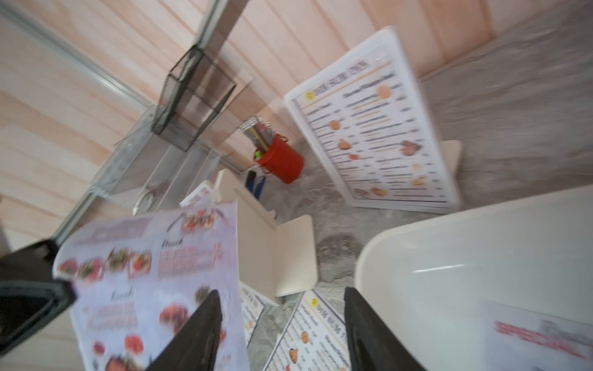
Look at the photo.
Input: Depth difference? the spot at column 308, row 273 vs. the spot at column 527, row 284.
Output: 19.9 cm more distance.
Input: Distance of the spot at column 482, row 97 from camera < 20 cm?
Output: no
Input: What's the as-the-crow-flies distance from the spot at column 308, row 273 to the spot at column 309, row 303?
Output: I get 4.7 cm.
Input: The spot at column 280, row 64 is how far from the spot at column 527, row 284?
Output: That's roughly 55.4 cm.
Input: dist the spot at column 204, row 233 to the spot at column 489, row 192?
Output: roughly 31.8 cm
